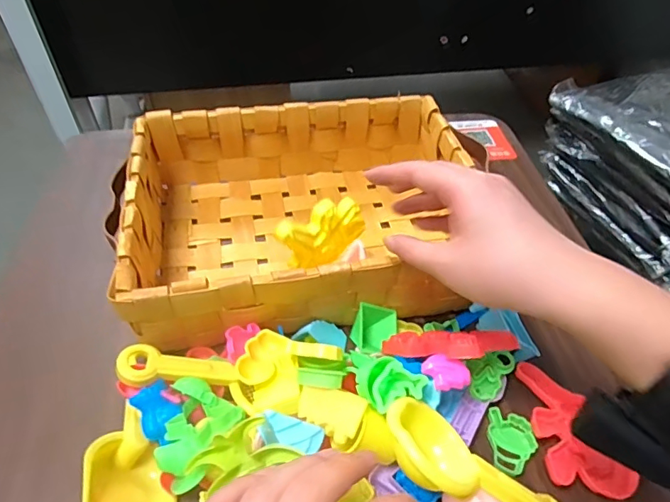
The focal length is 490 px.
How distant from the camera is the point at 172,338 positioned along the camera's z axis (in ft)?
1.291

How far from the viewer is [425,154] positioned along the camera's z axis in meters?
0.581

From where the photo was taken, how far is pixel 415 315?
45.1cm

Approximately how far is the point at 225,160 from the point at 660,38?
1531mm

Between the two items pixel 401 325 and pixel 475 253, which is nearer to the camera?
pixel 475 253

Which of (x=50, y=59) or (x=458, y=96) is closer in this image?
(x=50, y=59)

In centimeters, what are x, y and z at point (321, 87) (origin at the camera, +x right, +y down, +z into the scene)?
(-5.7, -71.2, 212.6)

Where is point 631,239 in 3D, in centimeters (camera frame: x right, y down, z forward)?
(52.1, -2.1, 86.0)

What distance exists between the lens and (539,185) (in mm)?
586

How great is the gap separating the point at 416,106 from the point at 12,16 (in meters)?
0.774

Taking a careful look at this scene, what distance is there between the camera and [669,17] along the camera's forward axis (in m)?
1.413

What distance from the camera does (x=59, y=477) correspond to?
34.6 centimetres

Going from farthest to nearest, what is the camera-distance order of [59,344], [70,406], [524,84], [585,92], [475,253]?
[524,84]
[585,92]
[59,344]
[70,406]
[475,253]

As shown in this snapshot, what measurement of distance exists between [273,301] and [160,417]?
11.4 cm

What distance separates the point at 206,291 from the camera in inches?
13.91

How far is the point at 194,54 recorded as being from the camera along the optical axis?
123.2 centimetres

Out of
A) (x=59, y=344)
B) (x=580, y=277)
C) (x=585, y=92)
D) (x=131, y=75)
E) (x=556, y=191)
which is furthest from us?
(x=131, y=75)

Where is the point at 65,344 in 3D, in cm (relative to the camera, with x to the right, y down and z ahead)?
(-23.6, 8.2, 42.8)

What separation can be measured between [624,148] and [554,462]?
0.626 meters

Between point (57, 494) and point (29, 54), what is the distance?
871 millimetres

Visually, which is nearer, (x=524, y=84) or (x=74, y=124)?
(x=74, y=124)

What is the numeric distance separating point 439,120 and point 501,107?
1428mm

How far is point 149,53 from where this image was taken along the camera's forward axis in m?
1.169
